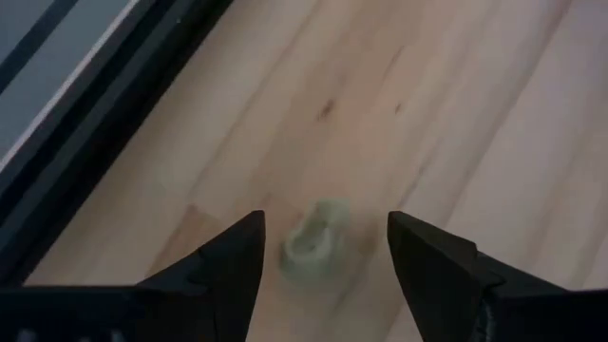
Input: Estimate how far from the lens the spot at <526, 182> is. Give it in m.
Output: 0.120 m
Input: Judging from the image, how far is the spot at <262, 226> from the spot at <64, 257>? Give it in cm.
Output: 8.4 cm
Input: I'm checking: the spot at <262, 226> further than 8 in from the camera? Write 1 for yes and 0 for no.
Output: 0
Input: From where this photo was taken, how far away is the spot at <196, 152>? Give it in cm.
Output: 12.4 cm
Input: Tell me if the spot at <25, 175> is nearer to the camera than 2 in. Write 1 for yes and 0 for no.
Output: 0
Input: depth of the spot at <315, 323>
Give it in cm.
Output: 11.3 cm
